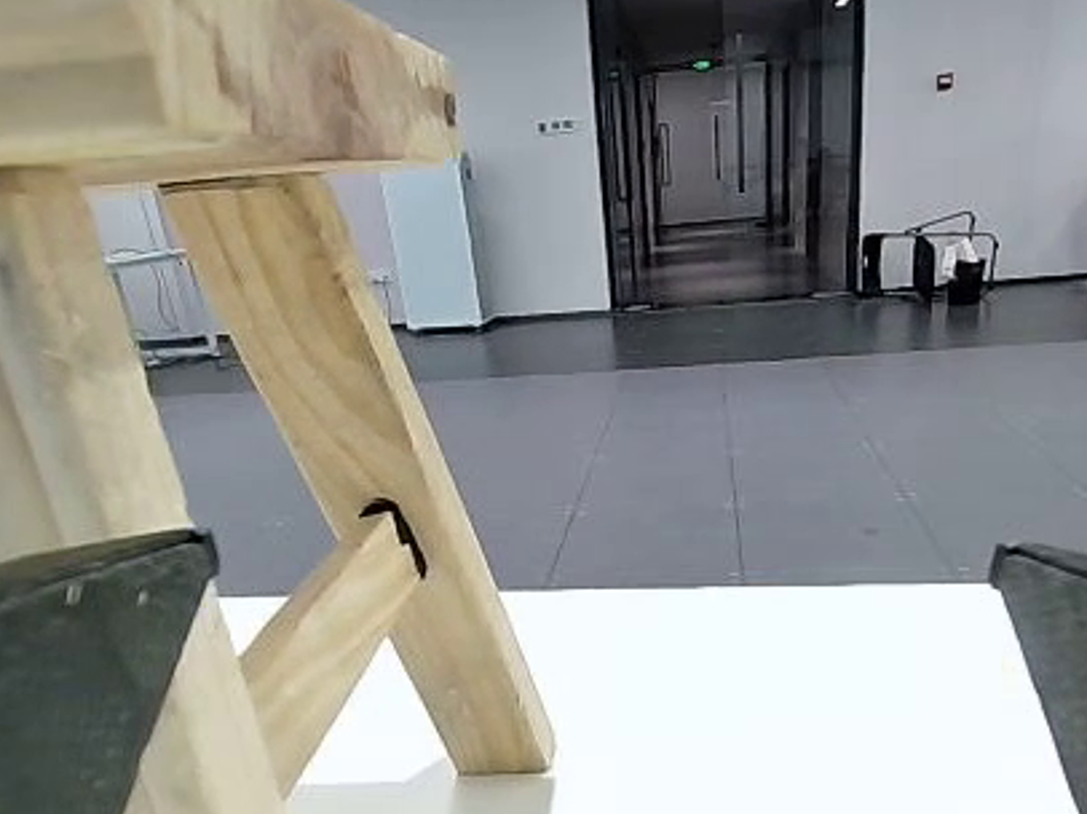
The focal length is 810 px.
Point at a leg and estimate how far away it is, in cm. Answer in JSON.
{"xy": [269, 242], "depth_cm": 20.2}
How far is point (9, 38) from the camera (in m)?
0.084
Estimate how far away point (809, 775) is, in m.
0.276
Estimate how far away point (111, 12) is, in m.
0.083
